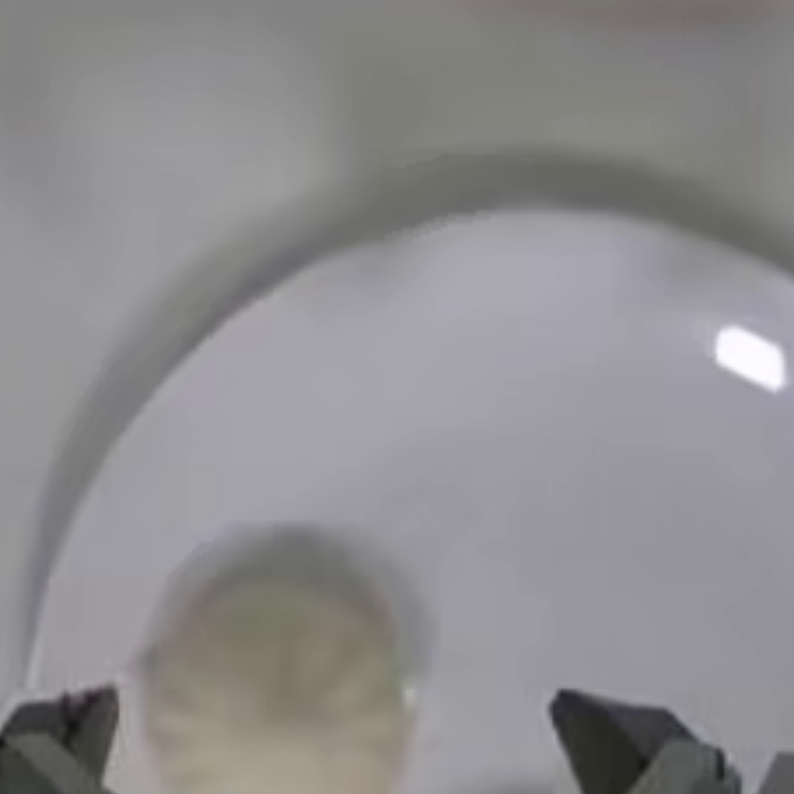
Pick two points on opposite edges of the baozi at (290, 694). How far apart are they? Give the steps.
True size ≈ 8.3 cm
Edge pixels: (145, 694), (407, 694)
Apparent size = 407 - 145 = 262 px
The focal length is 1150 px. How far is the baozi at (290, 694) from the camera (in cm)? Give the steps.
Depth = focal length · true size / apparent size = 1150 · 8.3 / 262 = 36.4 cm
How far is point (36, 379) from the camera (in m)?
0.36
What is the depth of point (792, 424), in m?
0.37
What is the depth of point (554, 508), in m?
0.37
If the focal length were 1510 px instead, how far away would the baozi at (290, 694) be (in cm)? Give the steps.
Depth = focal length · true size / apparent size = 1510 · 8.3 / 262 = 47.8 cm
